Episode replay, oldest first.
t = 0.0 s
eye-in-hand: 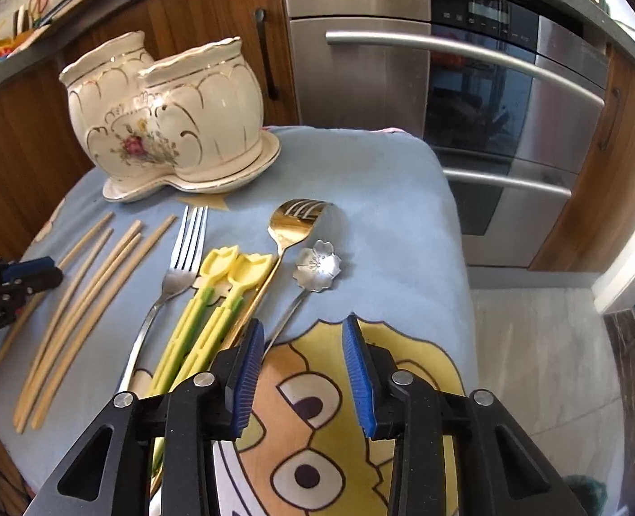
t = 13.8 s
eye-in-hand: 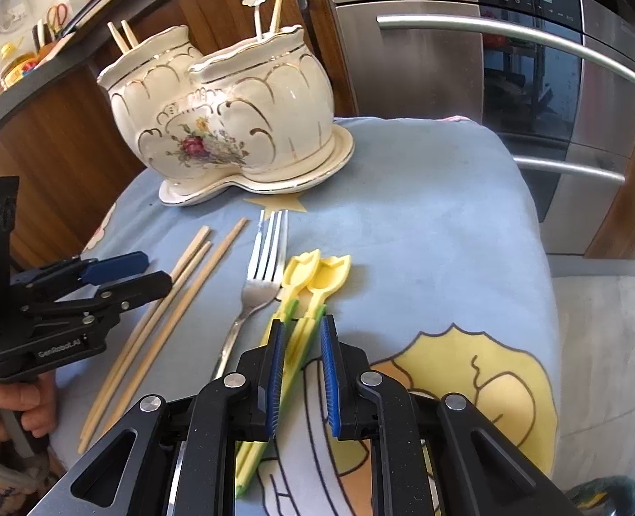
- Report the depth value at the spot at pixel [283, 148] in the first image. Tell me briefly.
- Depth: 24.3 cm.
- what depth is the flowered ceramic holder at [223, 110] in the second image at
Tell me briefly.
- Its depth is about 14.0 cm.
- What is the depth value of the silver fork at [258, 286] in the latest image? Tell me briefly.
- The camera is 16.2 cm from the silver fork at [258, 286] in the latest image.
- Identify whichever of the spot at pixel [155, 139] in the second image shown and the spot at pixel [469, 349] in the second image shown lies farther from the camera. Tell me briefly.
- I'd go with the spot at pixel [155, 139] in the second image shown.
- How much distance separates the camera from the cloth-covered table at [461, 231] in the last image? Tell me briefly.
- That's 15.1 cm.
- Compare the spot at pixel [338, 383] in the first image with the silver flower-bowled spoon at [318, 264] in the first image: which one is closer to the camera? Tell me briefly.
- The spot at pixel [338, 383] in the first image, by the look of it.
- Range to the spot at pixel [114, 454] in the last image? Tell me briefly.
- The depth is 4.4 cm.
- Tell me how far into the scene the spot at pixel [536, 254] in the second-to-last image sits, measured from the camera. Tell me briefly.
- Estimated at 56.8 cm.
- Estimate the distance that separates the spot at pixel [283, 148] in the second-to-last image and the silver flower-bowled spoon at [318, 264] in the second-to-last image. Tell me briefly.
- That's roughly 14.5 cm.
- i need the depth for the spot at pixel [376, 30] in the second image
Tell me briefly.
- Maybe 27.5 cm.
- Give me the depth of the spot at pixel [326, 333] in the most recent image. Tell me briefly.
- It's 10.8 cm away.
